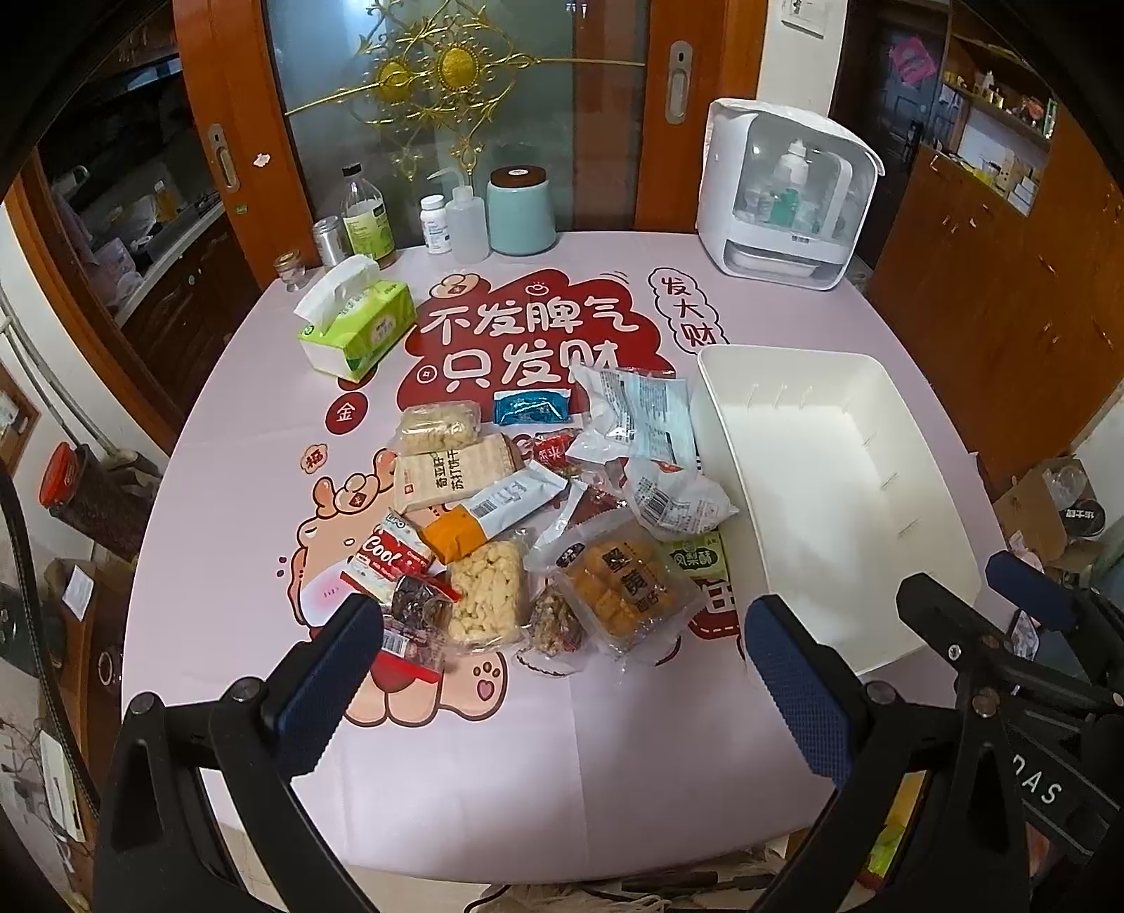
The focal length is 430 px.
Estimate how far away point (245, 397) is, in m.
0.485
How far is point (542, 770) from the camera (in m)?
0.272
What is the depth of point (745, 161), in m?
0.438
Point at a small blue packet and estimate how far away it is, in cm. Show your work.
Location: (513, 407)
Endpoints: (494, 408), (568, 405)
Span in the image = sqrt((568 - 494)^2 + (408 - 405)^2) = 74 px
Actual span: about 7.7 cm
Distance from the camera = focal length * actual span / span in the image = 430 * 7.7 / 74 = 44.7 cm
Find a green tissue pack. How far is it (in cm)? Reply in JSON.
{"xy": [376, 318], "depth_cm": 46.4}
